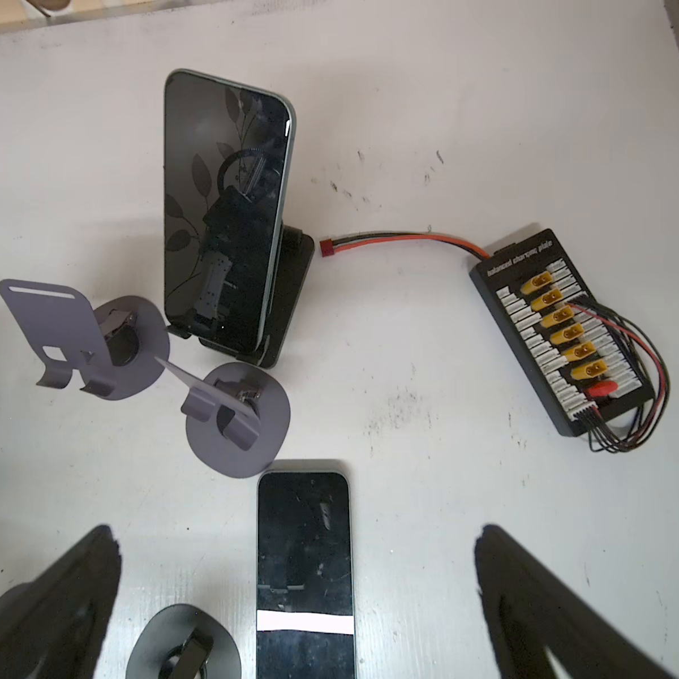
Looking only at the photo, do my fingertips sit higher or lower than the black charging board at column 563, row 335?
lower
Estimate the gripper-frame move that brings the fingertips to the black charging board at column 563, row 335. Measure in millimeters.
right by 202 millimetres, down by 43 millimetres and forward by 194 millimetres
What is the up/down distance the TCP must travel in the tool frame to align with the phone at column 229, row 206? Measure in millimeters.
up by 51 millimetres
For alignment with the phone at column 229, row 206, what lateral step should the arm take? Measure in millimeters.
left by 37 millimetres
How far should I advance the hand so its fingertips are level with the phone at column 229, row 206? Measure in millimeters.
about 160 millimetres
